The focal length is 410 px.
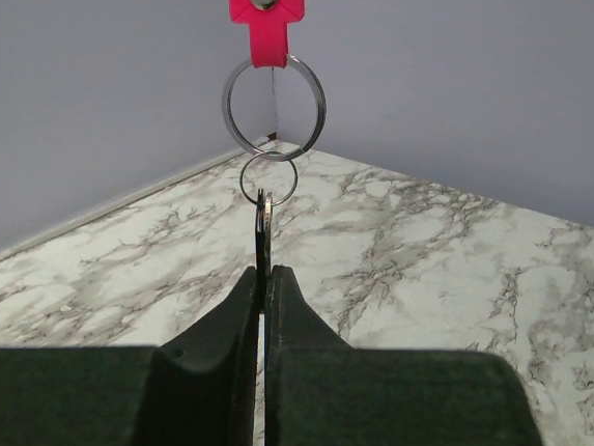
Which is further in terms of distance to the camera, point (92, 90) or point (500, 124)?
point (500, 124)

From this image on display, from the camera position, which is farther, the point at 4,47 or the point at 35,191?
the point at 35,191

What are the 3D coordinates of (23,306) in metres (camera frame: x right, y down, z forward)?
(-0.291, 0.089, 0.420)

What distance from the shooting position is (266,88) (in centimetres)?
82.7

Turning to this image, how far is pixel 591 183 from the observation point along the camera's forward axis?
0.560 meters

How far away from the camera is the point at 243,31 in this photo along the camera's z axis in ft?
2.402

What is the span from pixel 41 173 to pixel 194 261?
252mm

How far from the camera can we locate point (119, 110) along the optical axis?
23.40 inches

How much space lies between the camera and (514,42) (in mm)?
549

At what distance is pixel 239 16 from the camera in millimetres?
103

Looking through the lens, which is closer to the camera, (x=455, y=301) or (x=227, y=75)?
(x=455, y=301)

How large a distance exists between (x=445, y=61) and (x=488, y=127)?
0.118 metres

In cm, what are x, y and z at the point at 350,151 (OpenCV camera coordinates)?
(10.3, -13.7, 78.7)

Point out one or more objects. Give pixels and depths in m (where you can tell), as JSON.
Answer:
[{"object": "thin dark key", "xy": [263, 231]}, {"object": "bright pink strap", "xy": [269, 44], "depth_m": 0.108}, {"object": "large silver ring", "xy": [229, 95]}, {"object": "small silver ring", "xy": [244, 178]}]

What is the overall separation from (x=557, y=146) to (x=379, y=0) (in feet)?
1.120

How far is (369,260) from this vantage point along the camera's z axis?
484 mm

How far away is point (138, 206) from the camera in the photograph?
60.3 cm

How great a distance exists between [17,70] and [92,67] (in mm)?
94
